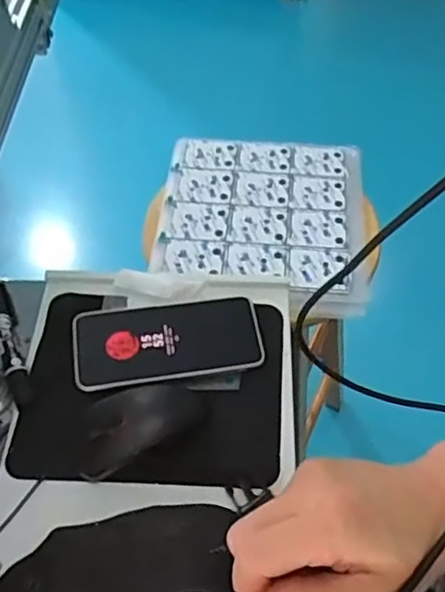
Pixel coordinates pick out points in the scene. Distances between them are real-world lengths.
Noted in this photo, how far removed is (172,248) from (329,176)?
0.230 meters

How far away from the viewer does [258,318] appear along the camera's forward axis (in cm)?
59.6

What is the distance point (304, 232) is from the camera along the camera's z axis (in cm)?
73.0

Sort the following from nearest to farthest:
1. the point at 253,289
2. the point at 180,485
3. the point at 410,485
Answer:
1. the point at 410,485
2. the point at 180,485
3. the point at 253,289

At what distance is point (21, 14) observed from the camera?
65.6 cm

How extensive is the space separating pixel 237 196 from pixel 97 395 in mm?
343

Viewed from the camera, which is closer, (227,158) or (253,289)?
(253,289)

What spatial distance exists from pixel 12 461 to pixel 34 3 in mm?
453

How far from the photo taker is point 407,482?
1.151 feet

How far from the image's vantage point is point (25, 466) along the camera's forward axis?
0.504 metres

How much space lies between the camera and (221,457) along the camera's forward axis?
50.4 cm

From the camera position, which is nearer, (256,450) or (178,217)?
(256,450)

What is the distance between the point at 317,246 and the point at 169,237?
0.174m

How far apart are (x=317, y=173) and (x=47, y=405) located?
1.502ft

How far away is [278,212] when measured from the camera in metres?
0.752

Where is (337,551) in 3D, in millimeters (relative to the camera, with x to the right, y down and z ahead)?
(60, 131, 312)

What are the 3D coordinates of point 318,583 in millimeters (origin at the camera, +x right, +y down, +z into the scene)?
(52, 155, 328)

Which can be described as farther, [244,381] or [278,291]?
[278,291]

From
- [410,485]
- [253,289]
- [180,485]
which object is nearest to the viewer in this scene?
[410,485]

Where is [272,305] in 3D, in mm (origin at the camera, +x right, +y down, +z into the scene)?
(50, 9, 605)

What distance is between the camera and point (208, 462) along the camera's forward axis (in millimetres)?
500

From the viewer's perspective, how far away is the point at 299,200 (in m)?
0.762

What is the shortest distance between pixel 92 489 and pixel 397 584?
0.260 metres
